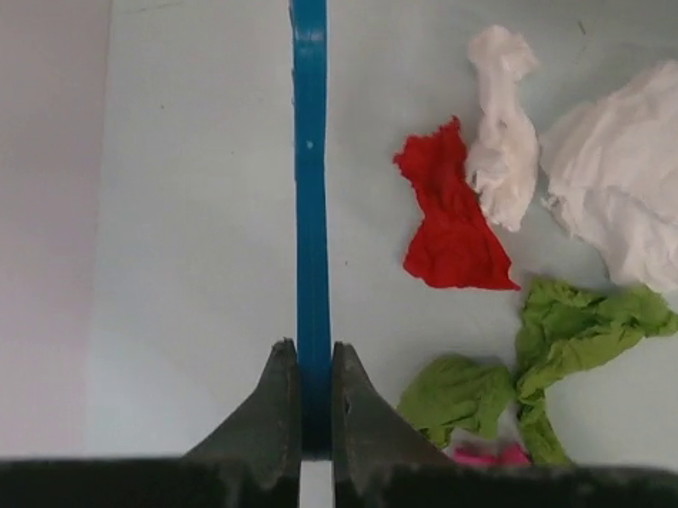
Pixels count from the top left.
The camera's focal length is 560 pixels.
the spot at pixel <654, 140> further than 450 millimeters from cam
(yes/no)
no

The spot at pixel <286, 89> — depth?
~306 millimeters

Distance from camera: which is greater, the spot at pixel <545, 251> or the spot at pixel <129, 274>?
the spot at pixel <129, 274>

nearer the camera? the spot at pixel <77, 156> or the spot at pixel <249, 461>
the spot at pixel <249, 461>

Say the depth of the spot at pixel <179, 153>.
~371 millimeters

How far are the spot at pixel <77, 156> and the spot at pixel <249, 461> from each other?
~407 millimeters

